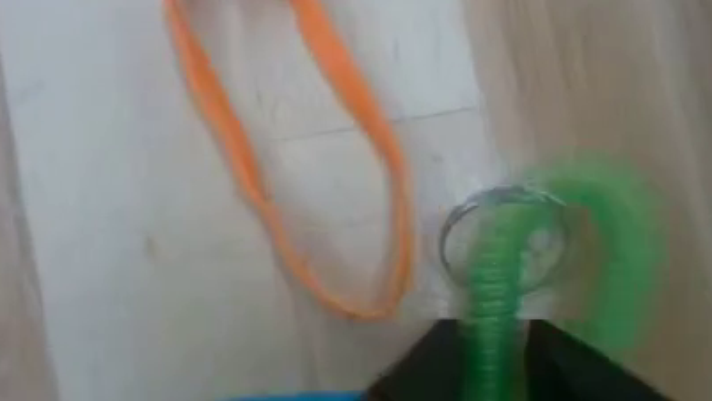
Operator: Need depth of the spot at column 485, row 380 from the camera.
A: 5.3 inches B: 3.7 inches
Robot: B: 3.7 inches
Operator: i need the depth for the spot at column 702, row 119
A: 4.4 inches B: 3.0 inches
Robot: A: 4.4 inches
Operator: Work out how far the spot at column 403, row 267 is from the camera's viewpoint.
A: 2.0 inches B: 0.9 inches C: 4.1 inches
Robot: C: 4.1 inches
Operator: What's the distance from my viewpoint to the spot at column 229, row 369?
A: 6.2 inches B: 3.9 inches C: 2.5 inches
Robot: B: 3.9 inches
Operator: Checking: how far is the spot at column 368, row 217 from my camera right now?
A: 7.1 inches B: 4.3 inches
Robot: B: 4.3 inches
